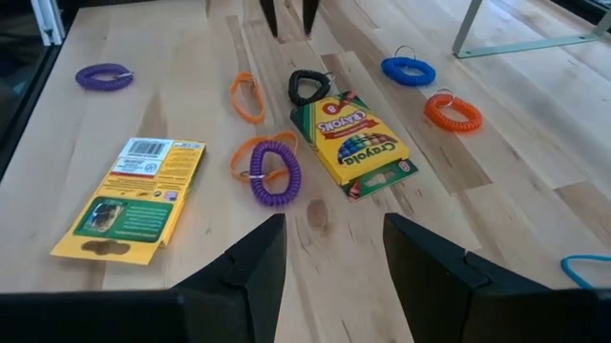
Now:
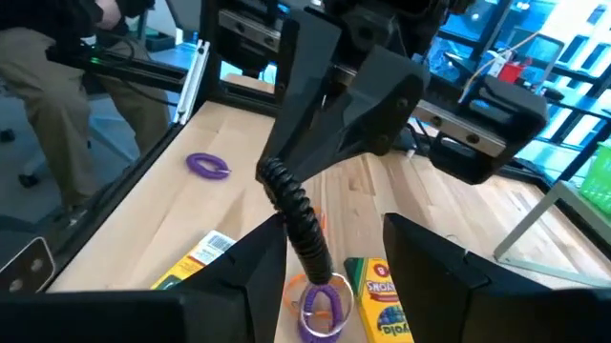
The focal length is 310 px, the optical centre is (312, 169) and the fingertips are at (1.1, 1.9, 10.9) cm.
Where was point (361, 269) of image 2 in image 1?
[309, 115]
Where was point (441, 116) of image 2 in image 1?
out of view
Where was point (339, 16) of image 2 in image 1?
out of view
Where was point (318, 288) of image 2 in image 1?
[264, 147]
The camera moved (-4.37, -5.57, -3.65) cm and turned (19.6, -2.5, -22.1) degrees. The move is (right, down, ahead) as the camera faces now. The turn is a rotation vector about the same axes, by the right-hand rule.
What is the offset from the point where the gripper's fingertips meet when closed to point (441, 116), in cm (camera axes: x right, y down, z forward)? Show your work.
Same point in image 1: out of view, so can't triangulate
Estimated depth ≈ 15.8 cm
Right of the camera = (x − centre x) × depth ÷ focal length = (441 − 312) × 15.8 ÷ 310 = 6.6 cm
Down from the camera = (y − centre y) × depth ÷ focal length = (116 − 169) × 15.8 ÷ 310 = -2.7 cm
From the fingertips = (right, down, depth) − fingertips = (6.6, -2.7, 15.8) − (1.1, 1.9, 10.9) = (5.5, -4.6, 4.9) cm
Would closing now pinch that exact spot? no
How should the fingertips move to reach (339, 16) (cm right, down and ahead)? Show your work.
Same point in image 1: out of view, so can't triangulate
Estimated depth ≈ 15.9 cm
Right of the camera = (x − centre x) × depth ÷ focal length = (339 − 312) × 15.9 ÷ 310 = 1.4 cm
Down from the camera = (y − centre y) × depth ÷ focal length = (16 − 169) × 15.9 ÷ 310 = -7.8 cm
From the fingertips = (right, down, depth) − fingertips = (1.4, -7.8, 15.9) − (1.1, 1.9, 10.9) = (0.3, -9.7, 5.0) cm
Would closing now pinch that exact spot? no
